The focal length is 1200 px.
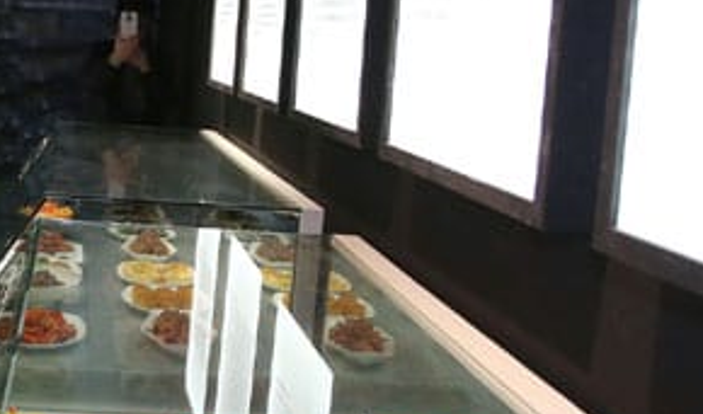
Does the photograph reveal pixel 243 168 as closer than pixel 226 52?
Yes

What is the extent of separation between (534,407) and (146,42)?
5.81 metres

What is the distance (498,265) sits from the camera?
1998mm

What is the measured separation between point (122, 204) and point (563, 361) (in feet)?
3.16

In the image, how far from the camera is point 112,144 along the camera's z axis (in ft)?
11.1

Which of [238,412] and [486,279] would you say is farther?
[486,279]

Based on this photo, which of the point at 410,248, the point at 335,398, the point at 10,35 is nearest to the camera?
the point at 335,398

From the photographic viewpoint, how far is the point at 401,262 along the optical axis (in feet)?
8.29

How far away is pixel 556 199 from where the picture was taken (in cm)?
163

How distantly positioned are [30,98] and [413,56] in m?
6.36

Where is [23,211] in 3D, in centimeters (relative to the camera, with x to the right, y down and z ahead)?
(-67, 1, 244)

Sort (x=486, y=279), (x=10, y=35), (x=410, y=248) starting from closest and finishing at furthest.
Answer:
(x=486, y=279), (x=410, y=248), (x=10, y=35)

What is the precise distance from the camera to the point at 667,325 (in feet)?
4.67

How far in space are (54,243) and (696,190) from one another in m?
1.08

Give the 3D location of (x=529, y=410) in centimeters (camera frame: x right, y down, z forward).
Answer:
(20, 23, 136)

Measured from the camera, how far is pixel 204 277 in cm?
180

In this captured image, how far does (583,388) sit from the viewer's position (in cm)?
166

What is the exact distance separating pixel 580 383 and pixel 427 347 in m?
0.25

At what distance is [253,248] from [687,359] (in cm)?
81

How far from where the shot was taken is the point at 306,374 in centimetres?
133

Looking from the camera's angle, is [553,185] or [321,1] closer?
[553,185]

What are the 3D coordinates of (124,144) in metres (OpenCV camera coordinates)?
(-0.65, -0.18, 3.41)

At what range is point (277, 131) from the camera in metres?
3.97
